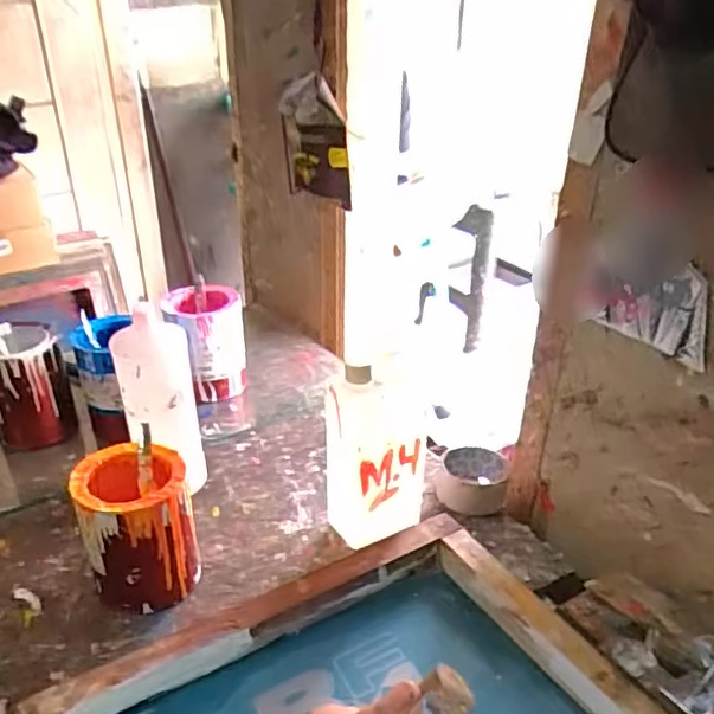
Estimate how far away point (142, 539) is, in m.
0.67
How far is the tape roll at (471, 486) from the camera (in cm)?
85.1
